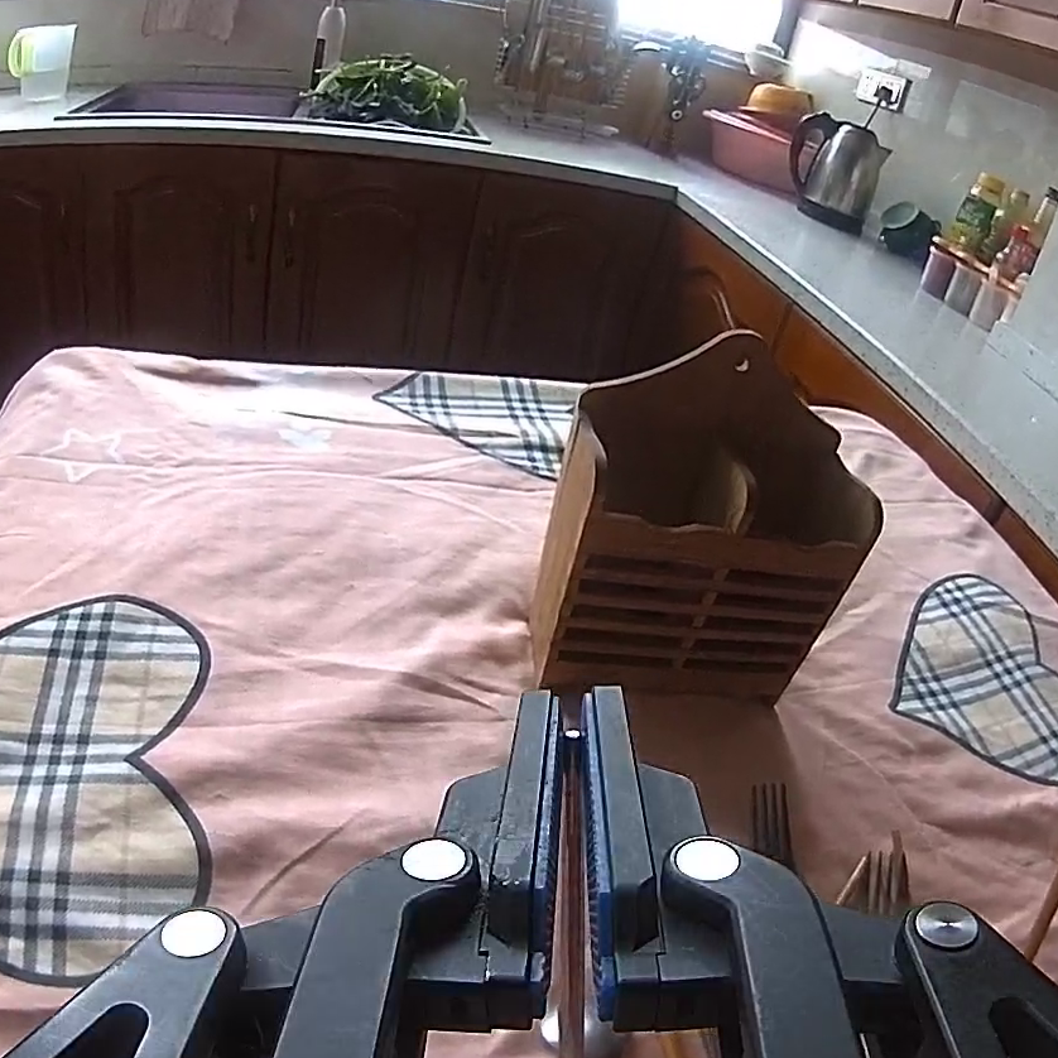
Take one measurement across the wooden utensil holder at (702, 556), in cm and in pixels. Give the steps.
True span ≈ 19.0 cm
Edge pixels: (696, 694), (726, 332)
Apparent span = √((726 - 696)² + (694 - 332)²) = 363 px
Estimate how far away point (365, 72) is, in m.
1.353
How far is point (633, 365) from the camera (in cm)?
151.5
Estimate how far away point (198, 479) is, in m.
0.463
